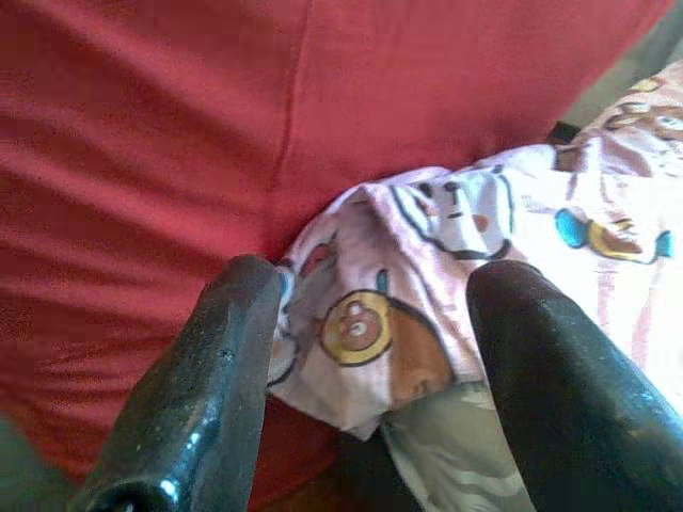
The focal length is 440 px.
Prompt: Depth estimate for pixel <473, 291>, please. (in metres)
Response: Approximately 0.103 metres

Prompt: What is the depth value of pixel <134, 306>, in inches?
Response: Approximately 14.7 inches

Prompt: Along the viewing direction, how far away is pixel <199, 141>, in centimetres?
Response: Approximately 29.4 centimetres

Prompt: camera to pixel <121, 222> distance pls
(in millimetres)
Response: Approximately 302 millimetres

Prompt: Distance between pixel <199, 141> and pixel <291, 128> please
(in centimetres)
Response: Approximately 8.0 centimetres

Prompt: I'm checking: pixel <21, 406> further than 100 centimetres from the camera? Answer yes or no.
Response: No

